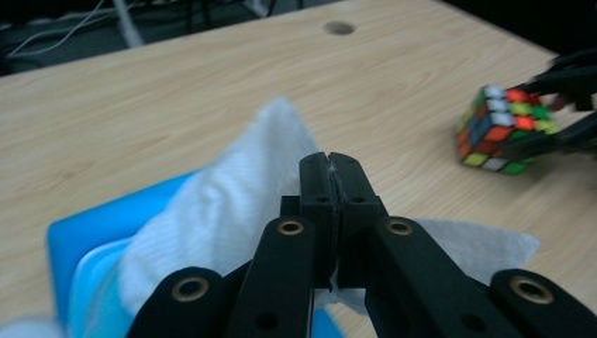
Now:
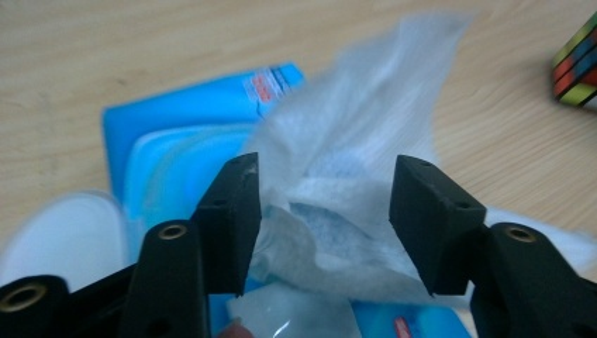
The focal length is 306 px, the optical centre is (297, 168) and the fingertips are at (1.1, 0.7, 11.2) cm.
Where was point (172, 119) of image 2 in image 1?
[114, 231]
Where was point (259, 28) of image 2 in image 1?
[202, 113]
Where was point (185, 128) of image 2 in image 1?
[126, 240]
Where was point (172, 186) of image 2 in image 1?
[113, 304]
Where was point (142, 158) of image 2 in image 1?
[85, 277]
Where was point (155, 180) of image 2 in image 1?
[98, 300]
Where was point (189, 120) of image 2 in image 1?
[130, 231]
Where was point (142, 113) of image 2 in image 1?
[86, 227]
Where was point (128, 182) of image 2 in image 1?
[72, 305]
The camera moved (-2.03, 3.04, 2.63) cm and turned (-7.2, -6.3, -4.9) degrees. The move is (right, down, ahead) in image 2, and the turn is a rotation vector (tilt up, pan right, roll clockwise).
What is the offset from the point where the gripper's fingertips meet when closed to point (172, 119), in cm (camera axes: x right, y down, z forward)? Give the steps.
In image 1: (114, 231)
Lens distortion: small
Without the rotation = (114, 231) rotated by (7.2, 6.3, 4.9) degrees = (156, 176)
Parallax in y = 176 - 119 = 57 px
Pixels from centre = 176 - 168 = 8 px
Depth = (focal length × move down - pixels from centre × move ahead) / parallax = (306 × 3.04 - 8 × 2.63) / 57 = (930.24 - 21.04) / 57 = 909.2 / 57 = 16.0 cm
Right of the camera = (x - centre x) × depth / focal length = (172 - 297) × 16.0 / 306 = -6.5 cm
Down from the camera = (y - centre y) × depth / focal length = (119 - 168) × 16.0 / 306 = -2.6 cm
From the fingertips = (right, down, depth) - fingertips = (-6.5, -2.6, 16.0) - (1.1, 0.7, 11.2) = (-7.6, -3.3, 4.8) cm
Between the fingers? no
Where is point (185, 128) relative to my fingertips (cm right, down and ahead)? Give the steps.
In image 1: (126, 240)
Lens distortion: small
Without the rotation = (126, 240) rotated by (7.2, 6.3, 4.9) degrees = (167, 185)
Parallax in y = 185 - 128 = 57 px
Pixels from centre = 185 - 168 = 17 px
Depth = (focal length × move down - pixels from centre × move ahead) / parallax = (306 × 3.04 - 17 × 2.63) / 57 = (930.24 - 44.71) / 57 = 885.53 / 57 = 15.5 cm
Right of the camera = (x - centre x) × depth / focal length = (185 - 297) × 15.5 / 306 = -5.7 cm
Down from the camera = (y - centre y) × depth / focal length = (128 - 168) × 15.5 / 306 = -2.0 cm
From the fingertips = (right, down, depth) - fingertips = (-5.7, -2.0, 15.5) - (1.1, 0.7, 11.2) = (-6.8, -2.7, 4.3) cm
Between the fingers? no
